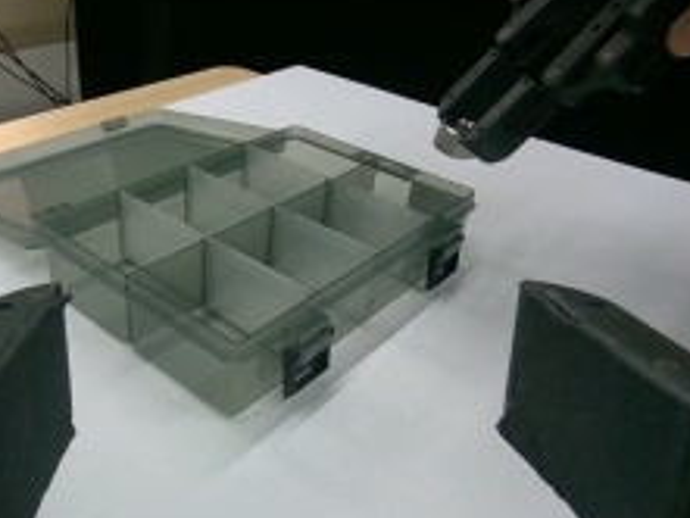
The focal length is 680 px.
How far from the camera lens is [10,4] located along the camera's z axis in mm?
1620

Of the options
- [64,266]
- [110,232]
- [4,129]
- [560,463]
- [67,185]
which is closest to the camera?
[560,463]

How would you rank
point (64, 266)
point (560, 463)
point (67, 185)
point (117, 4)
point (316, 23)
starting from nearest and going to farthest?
point (560, 463)
point (64, 266)
point (67, 185)
point (316, 23)
point (117, 4)

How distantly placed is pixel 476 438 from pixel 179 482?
0.122m

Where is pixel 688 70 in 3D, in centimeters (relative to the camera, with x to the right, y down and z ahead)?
(42.3, -23.7, 93.5)

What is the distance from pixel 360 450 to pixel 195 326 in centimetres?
8.2

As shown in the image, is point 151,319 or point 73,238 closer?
point 151,319

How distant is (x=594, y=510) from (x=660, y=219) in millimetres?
448

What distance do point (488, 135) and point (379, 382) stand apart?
122mm

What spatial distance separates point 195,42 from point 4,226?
1214 millimetres

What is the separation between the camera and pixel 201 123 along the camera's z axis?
20.97 inches

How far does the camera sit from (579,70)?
301mm

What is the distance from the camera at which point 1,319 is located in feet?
0.263

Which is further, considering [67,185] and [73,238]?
[67,185]

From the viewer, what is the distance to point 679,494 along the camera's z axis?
7.4 centimetres

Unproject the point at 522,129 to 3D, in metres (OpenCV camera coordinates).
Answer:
(0.078, -0.058, 0.322)

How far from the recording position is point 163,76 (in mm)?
1454

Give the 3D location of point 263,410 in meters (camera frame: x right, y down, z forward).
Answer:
(-0.034, 0.063, 0.278)

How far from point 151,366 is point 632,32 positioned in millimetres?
240

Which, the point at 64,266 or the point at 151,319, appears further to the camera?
the point at 64,266

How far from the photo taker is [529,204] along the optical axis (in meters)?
0.487

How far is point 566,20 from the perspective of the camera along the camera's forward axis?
0.329 m

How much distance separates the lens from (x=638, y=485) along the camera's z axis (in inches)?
3.10
